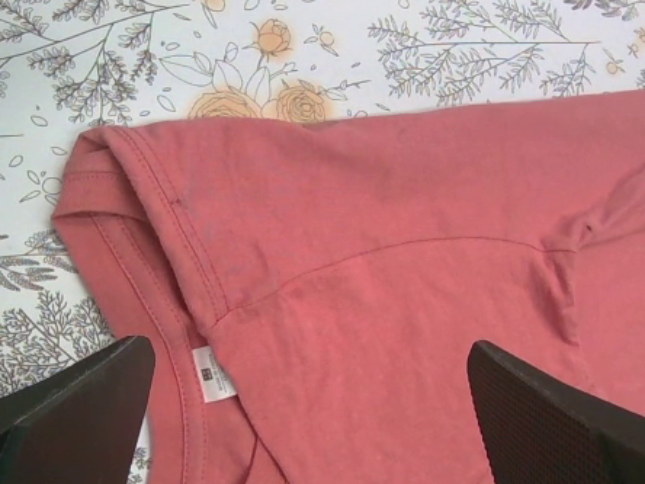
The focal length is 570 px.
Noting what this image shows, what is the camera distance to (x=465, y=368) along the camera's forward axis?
31.0 cm

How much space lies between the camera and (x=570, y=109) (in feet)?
1.172

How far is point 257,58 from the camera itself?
0.293 m

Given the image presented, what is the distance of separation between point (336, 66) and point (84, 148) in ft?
0.448

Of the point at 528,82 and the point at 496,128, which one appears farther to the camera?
the point at 528,82

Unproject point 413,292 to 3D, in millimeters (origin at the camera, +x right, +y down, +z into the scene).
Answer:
(48, 27, 303)

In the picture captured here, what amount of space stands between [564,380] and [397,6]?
0.236 m

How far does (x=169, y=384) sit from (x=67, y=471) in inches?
6.21

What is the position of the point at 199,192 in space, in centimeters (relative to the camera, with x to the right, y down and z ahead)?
(-5.5, -2.2, 25.6)

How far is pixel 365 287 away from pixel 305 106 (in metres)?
0.098

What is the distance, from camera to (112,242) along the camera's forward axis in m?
0.248

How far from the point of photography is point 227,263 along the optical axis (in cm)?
25.8

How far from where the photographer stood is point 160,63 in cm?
27.5

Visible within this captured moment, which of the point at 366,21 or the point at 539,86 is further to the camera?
the point at 539,86

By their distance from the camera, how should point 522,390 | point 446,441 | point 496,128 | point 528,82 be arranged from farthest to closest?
point 528,82
point 496,128
point 446,441
point 522,390

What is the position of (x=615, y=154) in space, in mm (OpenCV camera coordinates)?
(186, -55, 369)

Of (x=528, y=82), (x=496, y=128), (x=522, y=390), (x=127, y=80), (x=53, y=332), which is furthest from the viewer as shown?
(x=528, y=82)

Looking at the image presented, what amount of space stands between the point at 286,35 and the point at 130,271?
0.146 meters

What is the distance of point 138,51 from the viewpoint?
0.271 meters

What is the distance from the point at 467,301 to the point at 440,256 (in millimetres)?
29

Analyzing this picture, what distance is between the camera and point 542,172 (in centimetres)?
34.5

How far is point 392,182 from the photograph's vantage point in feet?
0.991

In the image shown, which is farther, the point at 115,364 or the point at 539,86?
the point at 539,86
